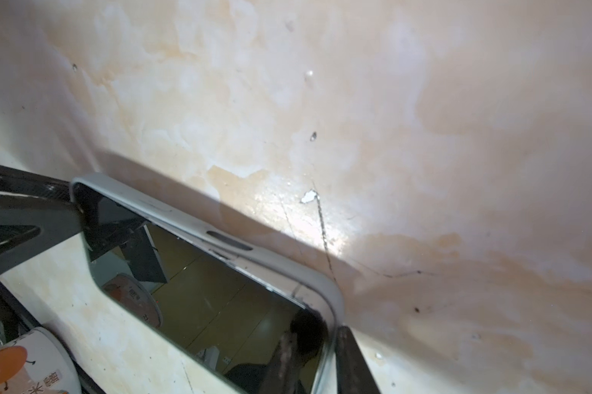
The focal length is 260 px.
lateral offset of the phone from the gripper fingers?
Left: 44 mm
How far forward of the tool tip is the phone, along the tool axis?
21 mm
